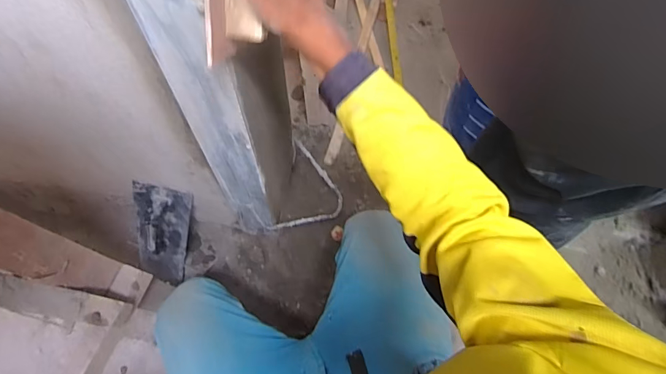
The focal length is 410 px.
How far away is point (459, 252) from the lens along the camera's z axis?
349 millimetres

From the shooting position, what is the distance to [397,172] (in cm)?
38.4

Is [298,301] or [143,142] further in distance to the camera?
[298,301]

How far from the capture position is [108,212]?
35.13 inches

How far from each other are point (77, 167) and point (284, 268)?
487 mm

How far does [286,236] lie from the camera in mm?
934

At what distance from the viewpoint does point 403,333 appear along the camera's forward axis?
0.629 meters

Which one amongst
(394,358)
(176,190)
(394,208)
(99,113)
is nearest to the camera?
(394,208)

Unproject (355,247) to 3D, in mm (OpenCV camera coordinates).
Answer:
(38, 103, 713)

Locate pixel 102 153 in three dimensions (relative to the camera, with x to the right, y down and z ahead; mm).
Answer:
(-415, -60, 702)

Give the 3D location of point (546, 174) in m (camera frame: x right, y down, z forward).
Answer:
(0.321, -0.020, 0.643)

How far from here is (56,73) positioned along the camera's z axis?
1.580 ft

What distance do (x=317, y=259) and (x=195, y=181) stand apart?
0.363m

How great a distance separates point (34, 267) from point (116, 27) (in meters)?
0.295

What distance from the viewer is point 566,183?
24.53 inches

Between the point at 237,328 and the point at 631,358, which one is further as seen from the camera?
the point at 237,328

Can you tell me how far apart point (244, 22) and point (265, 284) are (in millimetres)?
684

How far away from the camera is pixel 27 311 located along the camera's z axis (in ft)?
1.573

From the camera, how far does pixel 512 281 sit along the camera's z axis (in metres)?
0.323

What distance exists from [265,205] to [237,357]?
235 mm

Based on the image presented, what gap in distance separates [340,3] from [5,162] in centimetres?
90.0

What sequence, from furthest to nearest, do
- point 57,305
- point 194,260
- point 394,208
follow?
point 194,260 → point 57,305 → point 394,208

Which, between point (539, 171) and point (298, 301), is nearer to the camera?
point (539, 171)
